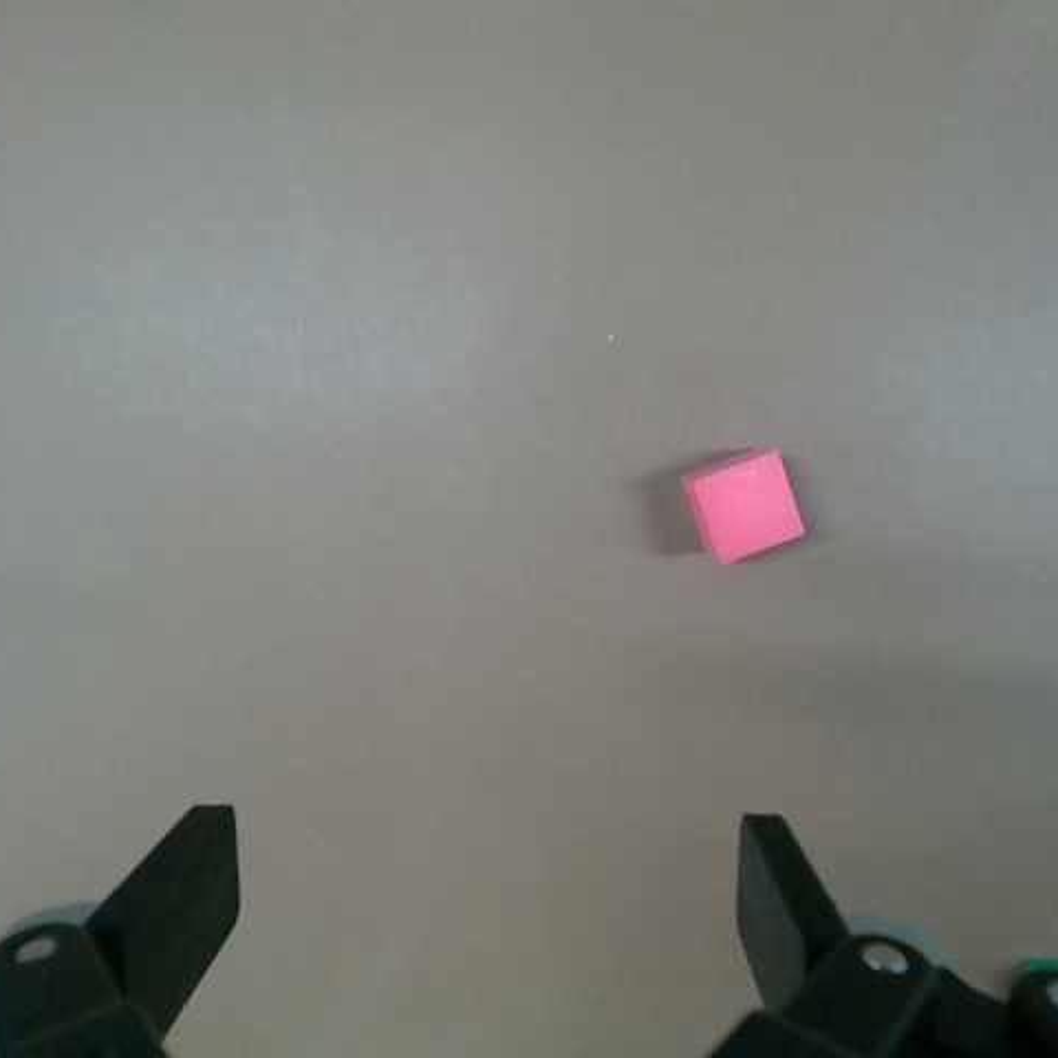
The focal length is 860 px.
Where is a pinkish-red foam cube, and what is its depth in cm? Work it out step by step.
Location: (743, 501)
Opposite edges: (727, 458), (760, 549)
Size in pixels = sqrt((760 - 727)^2 + (549 - 458)^2) = 97 px
Actual size: about 6.4 cm
Distance = focal length * actual size / size in pixels = 860 * 6.4 / 97 = 56.7 cm
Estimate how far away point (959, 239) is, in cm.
59.0
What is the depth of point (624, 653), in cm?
63.9
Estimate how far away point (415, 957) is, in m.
0.677
